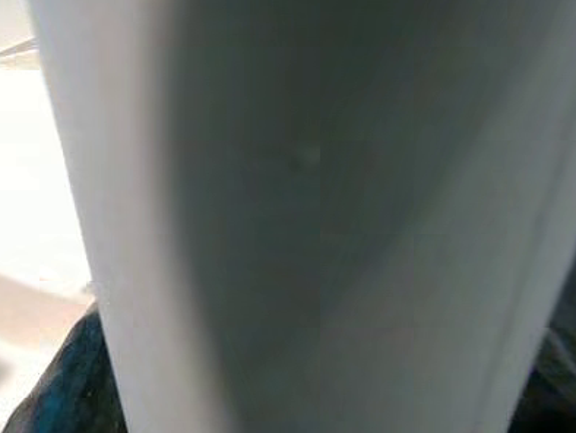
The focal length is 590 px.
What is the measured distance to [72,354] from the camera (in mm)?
65

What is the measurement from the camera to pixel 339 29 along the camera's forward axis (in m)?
0.044

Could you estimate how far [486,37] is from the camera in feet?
0.155

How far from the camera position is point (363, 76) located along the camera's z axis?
0.150ft

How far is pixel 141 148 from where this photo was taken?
52mm

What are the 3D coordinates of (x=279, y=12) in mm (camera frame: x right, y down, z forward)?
(-1, -15, 44)

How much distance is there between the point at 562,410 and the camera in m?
0.064

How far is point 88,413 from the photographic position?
59 mm

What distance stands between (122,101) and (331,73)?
0.019 m

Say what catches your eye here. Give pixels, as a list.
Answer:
- leg (344, 196)

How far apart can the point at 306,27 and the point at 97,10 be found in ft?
0.062

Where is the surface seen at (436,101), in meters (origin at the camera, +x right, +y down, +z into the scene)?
(0.012, -0.009, 0.048)

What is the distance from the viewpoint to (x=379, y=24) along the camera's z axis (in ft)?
0.145
